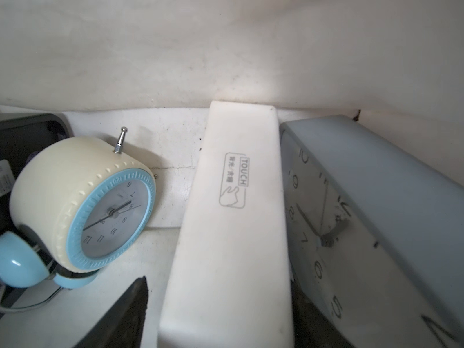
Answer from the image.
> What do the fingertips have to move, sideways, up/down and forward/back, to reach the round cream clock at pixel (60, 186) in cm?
9.0 centimetres left, 3.1 centimetres up and 3.7 centimetres forward.
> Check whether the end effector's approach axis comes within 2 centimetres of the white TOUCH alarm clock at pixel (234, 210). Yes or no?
No.
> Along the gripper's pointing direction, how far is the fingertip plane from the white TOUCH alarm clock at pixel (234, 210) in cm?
~1.2 centimetres.
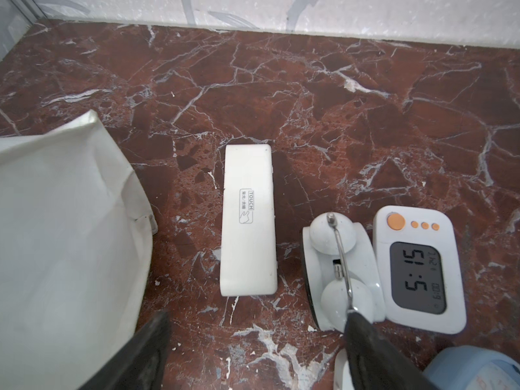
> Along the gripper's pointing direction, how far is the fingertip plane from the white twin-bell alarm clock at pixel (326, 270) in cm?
~5.9 centimetres.
